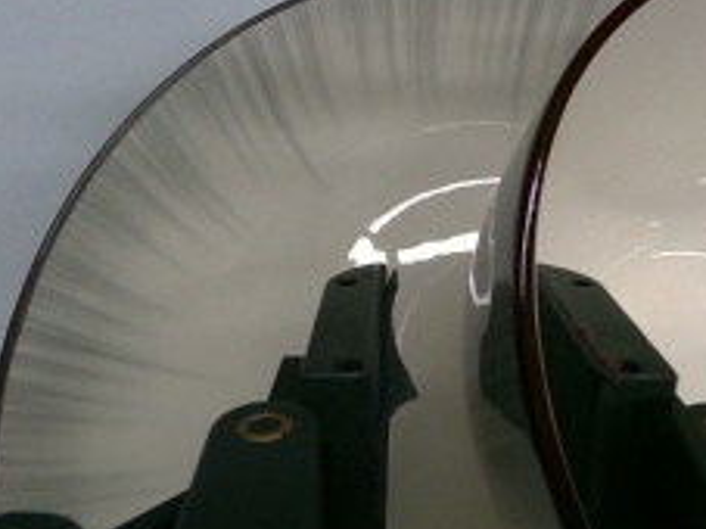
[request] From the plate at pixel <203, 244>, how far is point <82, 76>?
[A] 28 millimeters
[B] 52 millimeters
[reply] B
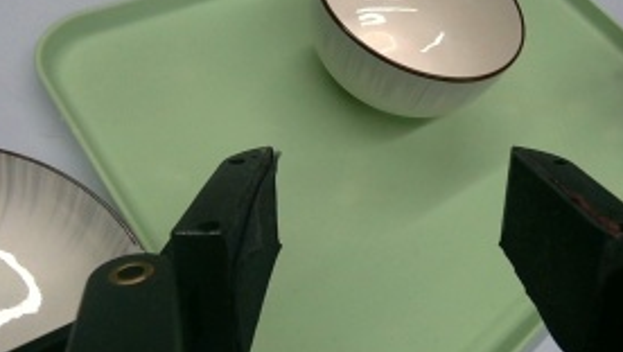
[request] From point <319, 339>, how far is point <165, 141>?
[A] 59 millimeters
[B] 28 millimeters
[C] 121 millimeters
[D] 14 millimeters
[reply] C
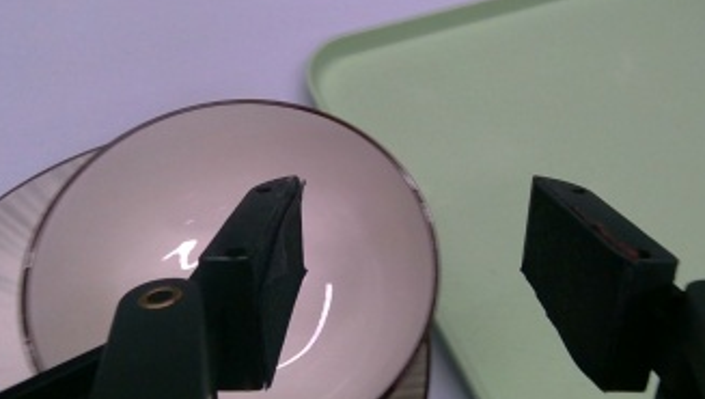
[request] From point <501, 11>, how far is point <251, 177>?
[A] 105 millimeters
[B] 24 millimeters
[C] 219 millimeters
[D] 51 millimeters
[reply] C
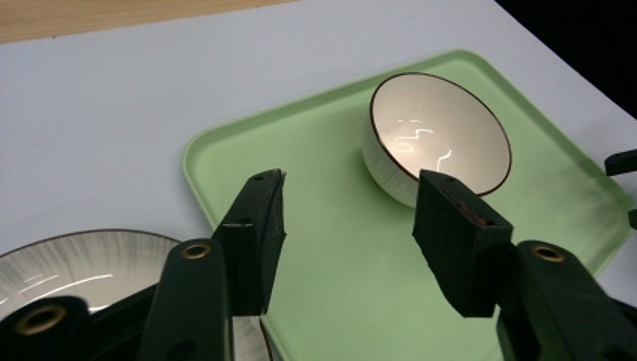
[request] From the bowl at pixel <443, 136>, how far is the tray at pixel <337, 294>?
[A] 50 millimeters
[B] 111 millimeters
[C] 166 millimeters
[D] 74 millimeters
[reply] C
